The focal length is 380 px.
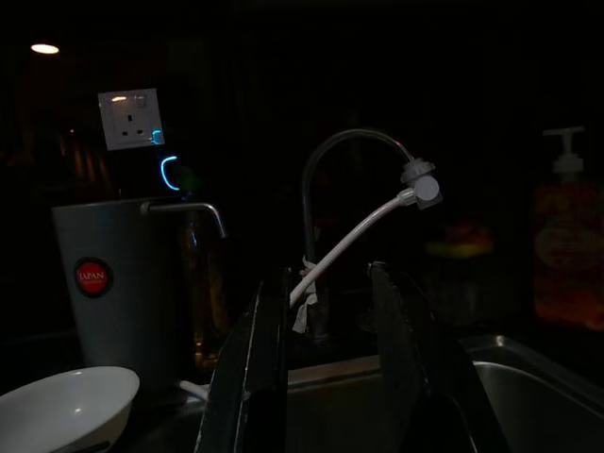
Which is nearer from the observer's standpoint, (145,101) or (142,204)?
(142,204)

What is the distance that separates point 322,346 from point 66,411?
32.9cm

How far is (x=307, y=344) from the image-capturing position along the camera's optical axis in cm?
57.9

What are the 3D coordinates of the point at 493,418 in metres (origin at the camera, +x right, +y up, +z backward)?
(0.031, -0.032, -0.062)

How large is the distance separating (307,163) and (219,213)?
17.7cm

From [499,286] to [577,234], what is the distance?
136 millimetres

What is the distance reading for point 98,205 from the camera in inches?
17.15

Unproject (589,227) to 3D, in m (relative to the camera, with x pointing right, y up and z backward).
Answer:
(0.381, -0.010, -0.509)

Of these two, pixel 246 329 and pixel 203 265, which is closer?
pixel 246 329

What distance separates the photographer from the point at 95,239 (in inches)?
17.25

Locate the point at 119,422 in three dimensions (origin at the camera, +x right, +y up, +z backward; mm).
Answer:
(-177, -192, -361)

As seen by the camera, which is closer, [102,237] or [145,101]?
[102,237]

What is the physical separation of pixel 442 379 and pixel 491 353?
564mm

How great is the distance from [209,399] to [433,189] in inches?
17.39

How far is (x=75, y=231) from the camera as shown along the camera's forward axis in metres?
0.44

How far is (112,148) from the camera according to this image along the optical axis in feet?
1.88

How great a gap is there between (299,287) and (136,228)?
0.680ft

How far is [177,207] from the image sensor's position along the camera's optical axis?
1.443 ft

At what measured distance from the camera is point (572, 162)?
0.52 metres

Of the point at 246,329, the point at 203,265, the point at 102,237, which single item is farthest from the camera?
the point at 203,265

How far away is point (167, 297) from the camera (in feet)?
1.62

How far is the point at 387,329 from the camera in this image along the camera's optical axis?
0.293ft

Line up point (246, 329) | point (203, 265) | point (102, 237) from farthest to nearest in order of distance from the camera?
point (203, 265)
point (102, 237)
point (246, 329)
